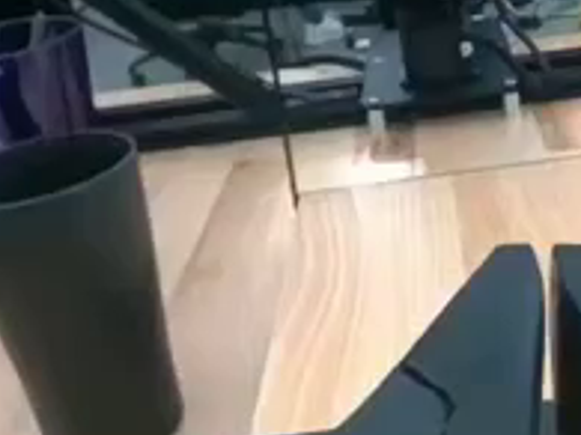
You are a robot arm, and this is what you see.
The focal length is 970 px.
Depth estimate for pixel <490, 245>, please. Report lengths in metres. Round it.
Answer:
0.46
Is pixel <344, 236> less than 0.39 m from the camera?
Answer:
no
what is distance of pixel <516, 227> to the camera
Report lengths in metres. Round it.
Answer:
0.47
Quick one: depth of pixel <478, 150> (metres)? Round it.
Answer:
0.67
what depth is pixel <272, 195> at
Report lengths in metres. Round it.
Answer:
0.67
